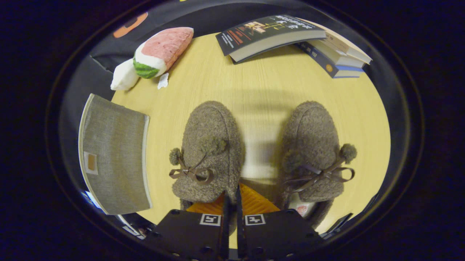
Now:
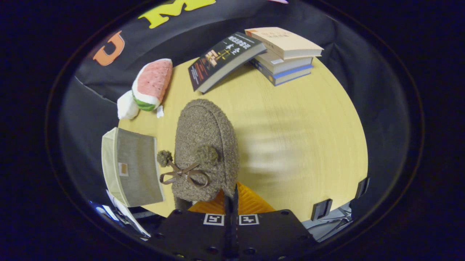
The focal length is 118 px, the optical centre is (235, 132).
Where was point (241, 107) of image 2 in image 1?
[295, 91]
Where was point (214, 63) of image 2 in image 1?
[261, 31]
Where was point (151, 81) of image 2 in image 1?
[163, 42]
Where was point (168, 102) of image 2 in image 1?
[178, 71]
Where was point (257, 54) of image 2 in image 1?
[317, 37]
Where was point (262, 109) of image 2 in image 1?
[322, 101]
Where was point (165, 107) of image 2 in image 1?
[172, 76]
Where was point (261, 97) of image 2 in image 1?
[319, 86]
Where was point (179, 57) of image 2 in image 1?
[203, 31]
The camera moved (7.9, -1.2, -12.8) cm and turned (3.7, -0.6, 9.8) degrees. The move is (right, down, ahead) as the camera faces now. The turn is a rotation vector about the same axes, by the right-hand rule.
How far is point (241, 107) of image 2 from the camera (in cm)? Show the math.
Match in image 1: (295, 91)
Lens distortion: too large to triangulate
Depth by eye: about 31.2 cm
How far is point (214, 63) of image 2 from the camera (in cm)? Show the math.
Match in image 1: (261, 31)
Lens distortion: too large to triangulate
Depth by eye: about 29.2 cm
